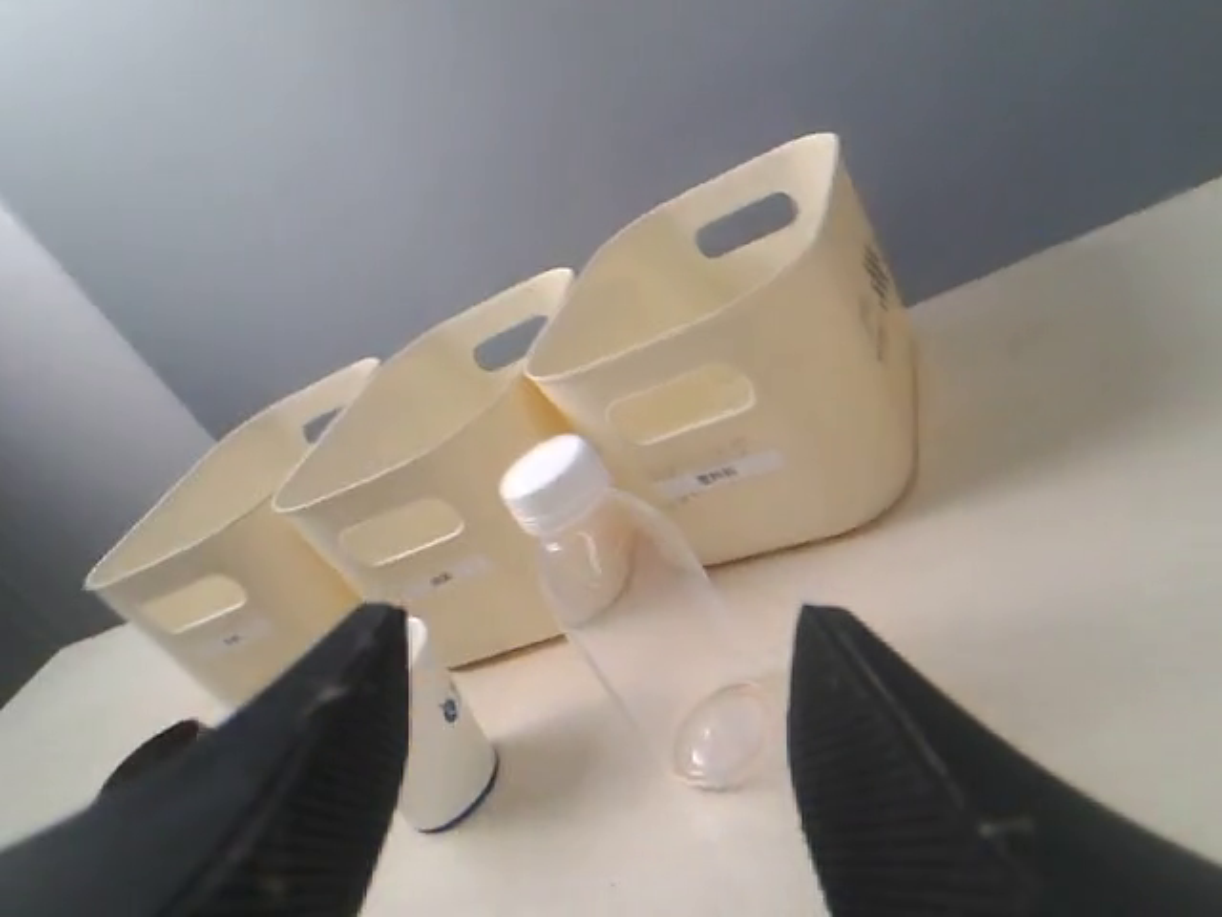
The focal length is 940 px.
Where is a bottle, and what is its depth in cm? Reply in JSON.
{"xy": [631, 591], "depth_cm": 35.9}
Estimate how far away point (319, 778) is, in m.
0.086
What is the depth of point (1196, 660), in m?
0.329
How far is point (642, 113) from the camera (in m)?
0.921
